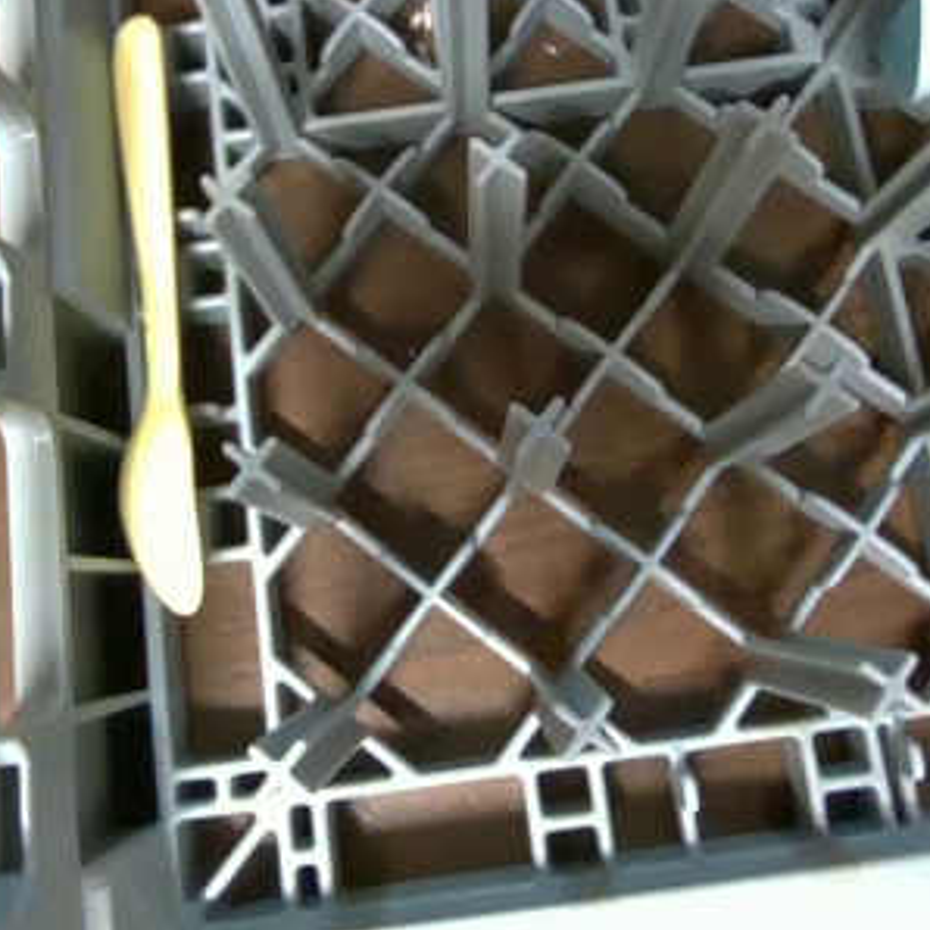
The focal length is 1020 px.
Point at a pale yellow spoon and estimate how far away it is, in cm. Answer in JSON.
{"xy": [151, 310], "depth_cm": 25.8}
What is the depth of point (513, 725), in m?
0.26
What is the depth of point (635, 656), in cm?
26.0
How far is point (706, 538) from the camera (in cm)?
26.7
